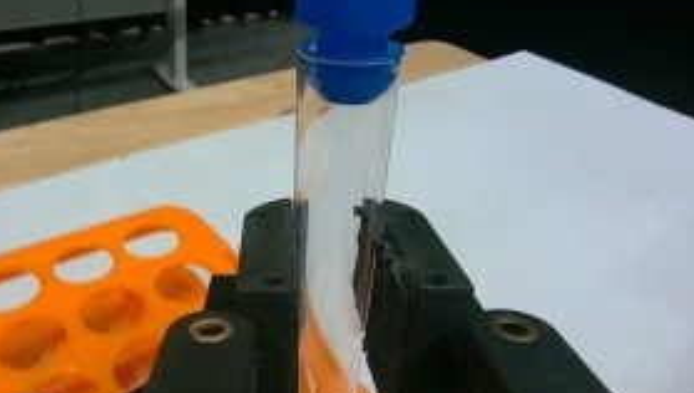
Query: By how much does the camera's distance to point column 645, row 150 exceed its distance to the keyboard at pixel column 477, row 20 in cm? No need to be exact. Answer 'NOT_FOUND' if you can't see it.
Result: NOT_FOUND
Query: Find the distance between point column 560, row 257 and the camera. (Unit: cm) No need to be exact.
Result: 28
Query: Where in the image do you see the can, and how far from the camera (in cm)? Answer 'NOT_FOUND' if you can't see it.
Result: NOT_FOUND
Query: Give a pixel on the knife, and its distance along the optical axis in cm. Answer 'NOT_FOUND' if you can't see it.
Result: NOT_FOUND
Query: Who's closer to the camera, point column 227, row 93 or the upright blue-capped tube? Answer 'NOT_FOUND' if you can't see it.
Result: upright blue-capped tube
